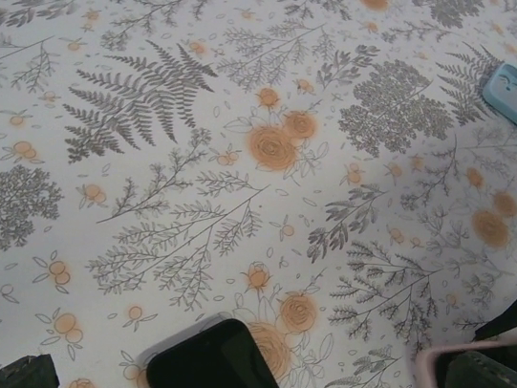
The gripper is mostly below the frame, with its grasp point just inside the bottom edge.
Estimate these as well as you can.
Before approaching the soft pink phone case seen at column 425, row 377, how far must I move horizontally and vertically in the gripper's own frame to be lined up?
128 mm to the right, 150 mm down
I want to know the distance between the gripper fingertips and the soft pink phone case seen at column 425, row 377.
249 mm
